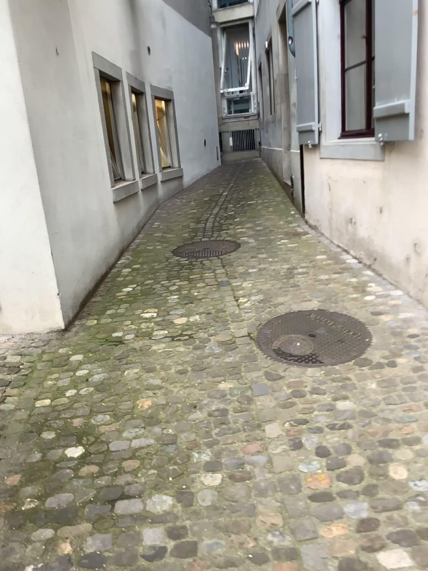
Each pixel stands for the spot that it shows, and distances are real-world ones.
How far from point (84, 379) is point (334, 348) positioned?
1526 mm

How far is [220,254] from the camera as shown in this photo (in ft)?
15.7

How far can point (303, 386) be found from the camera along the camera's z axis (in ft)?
8.41

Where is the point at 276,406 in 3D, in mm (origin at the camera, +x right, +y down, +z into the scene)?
(325, 649, 2426)

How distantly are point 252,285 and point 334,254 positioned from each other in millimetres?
1021

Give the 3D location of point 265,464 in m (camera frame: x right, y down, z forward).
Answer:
(0.23, 0.80, 2.06)

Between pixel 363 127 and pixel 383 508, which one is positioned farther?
pixel 363 127

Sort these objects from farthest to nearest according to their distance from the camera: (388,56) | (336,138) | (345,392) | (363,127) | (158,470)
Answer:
(336,138) → (363,127) → (388,56) → (345,392) → (158,470)

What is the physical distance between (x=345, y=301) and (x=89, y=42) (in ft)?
11.7

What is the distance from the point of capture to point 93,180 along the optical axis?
14.5 ft

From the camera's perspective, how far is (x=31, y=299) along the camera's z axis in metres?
3.57

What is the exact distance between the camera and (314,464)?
2.03 m

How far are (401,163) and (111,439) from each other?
258cm

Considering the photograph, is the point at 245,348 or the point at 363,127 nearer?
the point at 245,348

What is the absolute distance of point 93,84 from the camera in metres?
4.85

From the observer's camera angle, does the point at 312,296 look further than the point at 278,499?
Yes

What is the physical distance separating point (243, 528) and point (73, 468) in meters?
0.84

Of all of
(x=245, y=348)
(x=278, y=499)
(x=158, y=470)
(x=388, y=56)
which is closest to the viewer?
(x=278, y=499)

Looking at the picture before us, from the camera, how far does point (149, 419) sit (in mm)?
2428

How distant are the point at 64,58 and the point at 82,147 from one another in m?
0.71

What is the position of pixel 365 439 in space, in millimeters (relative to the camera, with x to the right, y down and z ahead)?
(684, 718, 2125)

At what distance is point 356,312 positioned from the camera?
3.30 metres

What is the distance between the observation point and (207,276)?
13.9ft
